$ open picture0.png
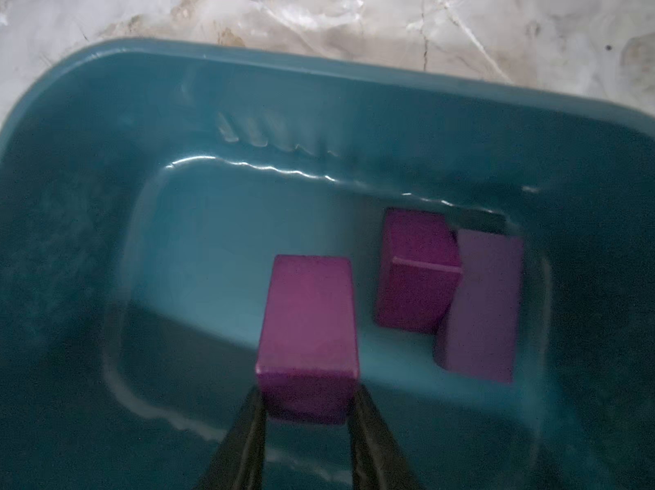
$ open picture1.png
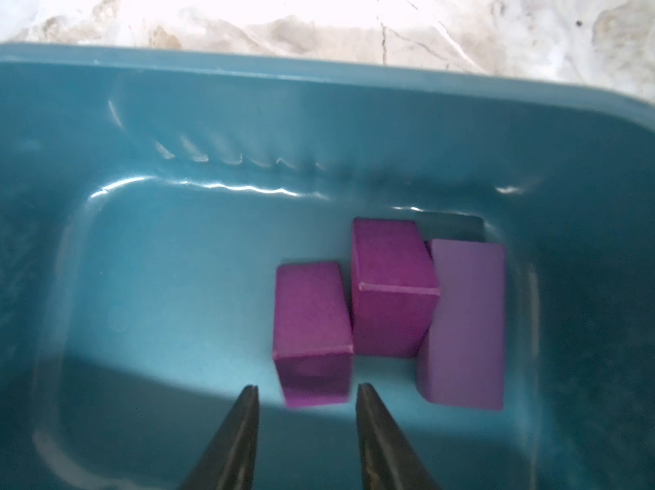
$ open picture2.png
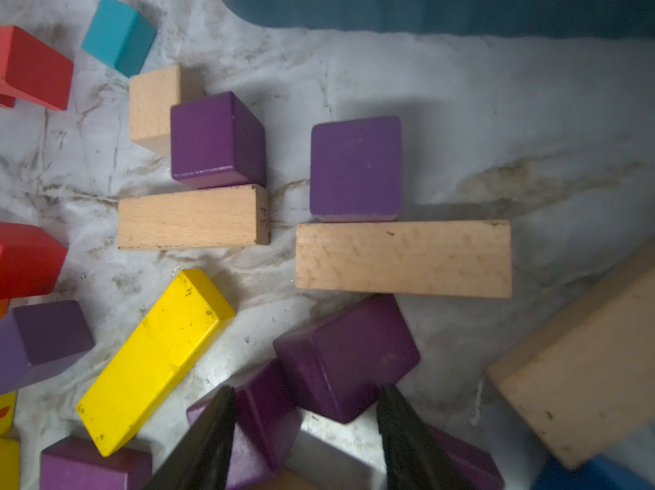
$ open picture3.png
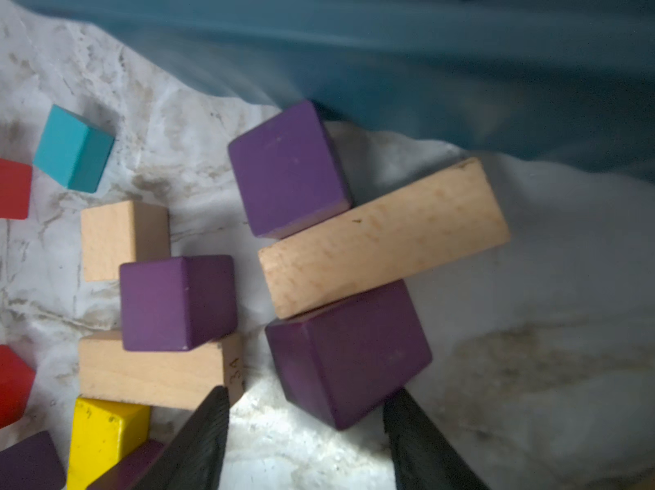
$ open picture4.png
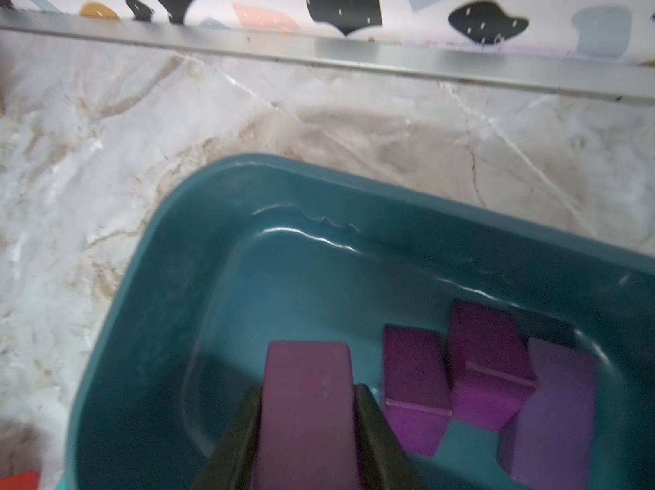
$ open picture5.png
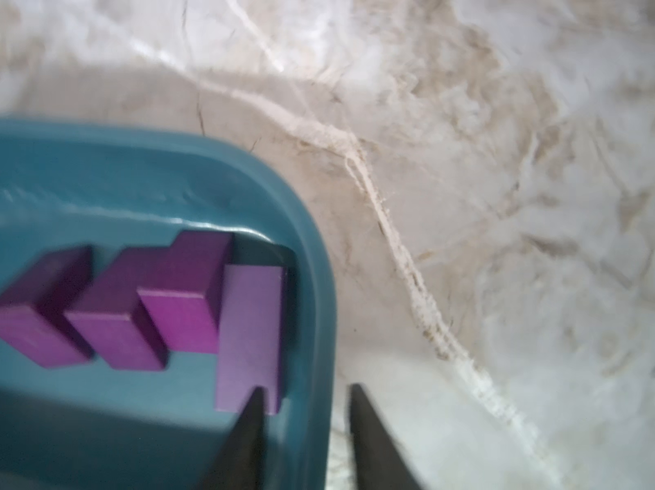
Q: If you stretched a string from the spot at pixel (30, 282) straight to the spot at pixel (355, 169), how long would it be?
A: Roughly 16.2 centimeters.
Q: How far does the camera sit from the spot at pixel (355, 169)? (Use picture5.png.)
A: Maybe 14.8 centimeters.
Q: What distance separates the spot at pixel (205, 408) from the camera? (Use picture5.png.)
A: I'd estimate 12.9 centimeters.
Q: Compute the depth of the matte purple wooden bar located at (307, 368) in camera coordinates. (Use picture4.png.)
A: Around 9.2 centimeters.
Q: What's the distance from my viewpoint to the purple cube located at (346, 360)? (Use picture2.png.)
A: It's about 9.4 centimeters away.
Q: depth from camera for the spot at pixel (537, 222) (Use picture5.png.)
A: Its depth is about 14.5 centimeters.
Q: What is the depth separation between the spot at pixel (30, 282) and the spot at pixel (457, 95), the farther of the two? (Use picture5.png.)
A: 3.8 centimeters.
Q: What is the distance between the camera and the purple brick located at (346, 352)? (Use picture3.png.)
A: It's 7.7 centimeters away.
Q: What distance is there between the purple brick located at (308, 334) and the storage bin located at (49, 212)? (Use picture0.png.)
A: Estimated: 12.2 centimeters.
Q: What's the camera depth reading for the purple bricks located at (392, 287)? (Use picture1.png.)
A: Looks like 10.0 centimeters.
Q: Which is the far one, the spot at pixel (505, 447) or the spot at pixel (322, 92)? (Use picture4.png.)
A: The more distant is the spot at pixel (322, 92).
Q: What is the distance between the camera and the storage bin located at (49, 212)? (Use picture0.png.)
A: Approximately 10.9 centimeters.
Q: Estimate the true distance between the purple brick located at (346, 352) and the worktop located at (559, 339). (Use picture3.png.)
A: About 6.6 centimeters apart.
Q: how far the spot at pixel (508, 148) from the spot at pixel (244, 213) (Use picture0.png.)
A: It comes to 12.2 centimeters.
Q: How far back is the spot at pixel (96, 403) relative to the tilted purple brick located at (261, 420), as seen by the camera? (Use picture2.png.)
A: Estimated 3.5 centimeters.
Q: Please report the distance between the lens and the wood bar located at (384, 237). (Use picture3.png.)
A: The camera is 8.4 centimeters from the wood bar located at (384, 237).
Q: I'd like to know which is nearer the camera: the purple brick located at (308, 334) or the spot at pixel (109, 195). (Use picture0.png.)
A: The purple brick located at (308, 334) is nearer.
